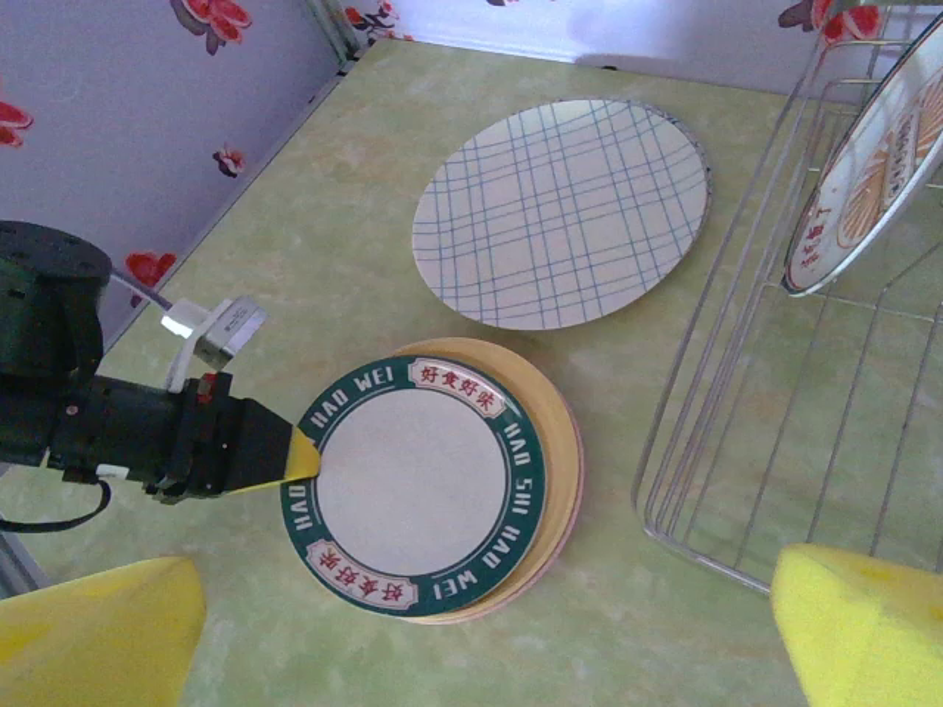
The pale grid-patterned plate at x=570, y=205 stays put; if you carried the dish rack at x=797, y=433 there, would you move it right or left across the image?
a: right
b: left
b: left
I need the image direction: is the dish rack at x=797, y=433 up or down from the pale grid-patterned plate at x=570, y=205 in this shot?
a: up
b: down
b: down
